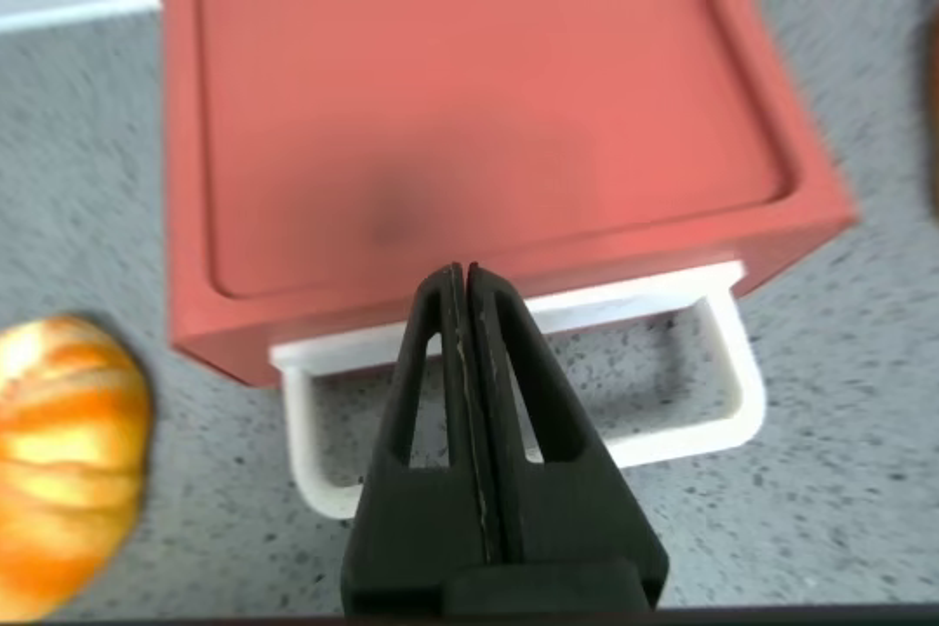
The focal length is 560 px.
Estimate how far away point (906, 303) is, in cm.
22.3
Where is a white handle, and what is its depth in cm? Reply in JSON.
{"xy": [734, 376], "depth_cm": 17.5}
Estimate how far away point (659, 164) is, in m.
0.165
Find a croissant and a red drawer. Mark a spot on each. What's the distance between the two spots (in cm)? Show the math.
Croissant: pixel (21, 461), depth ≈ 17.7 cm
Red drawer: pixel (479, 157), depth ≈ 17.0 cm
Offset in the image plane ≈ 17.3 cm
Depth offset = 17.7 - 17.0 = 0.7 cm
Straight-line distance = √(offset in the image plane² + depth offset²) = √(17.3² + 0.7²) = 17.3 cm
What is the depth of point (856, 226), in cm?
23.5
